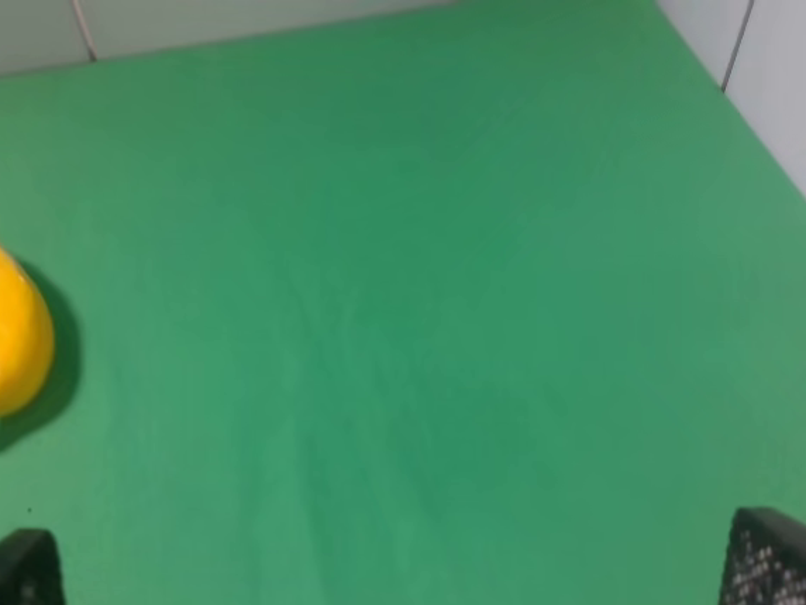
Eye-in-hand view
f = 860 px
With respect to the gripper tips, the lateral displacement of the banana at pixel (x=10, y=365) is 0.16 metres to the left.
